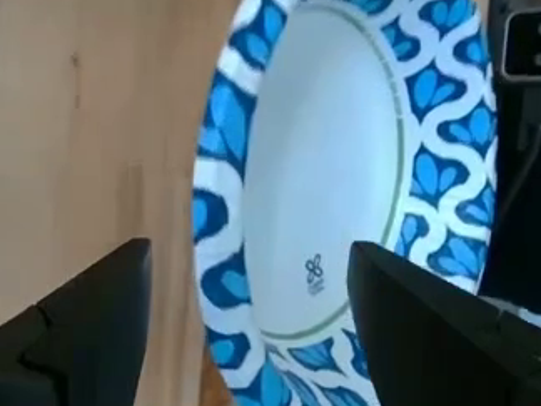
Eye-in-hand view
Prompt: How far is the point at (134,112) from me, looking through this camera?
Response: 15.8cm.

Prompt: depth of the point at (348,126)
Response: 24.0cm.

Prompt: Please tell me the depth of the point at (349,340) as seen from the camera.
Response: 23.5cm.

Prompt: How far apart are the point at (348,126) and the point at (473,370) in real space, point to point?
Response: 18.0cm.

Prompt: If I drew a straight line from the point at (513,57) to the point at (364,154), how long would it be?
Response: 16.0cm.

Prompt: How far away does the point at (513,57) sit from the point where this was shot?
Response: 35.0cm.

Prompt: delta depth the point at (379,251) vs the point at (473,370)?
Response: 3.3cm.

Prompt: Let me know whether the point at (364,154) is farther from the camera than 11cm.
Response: Yes.

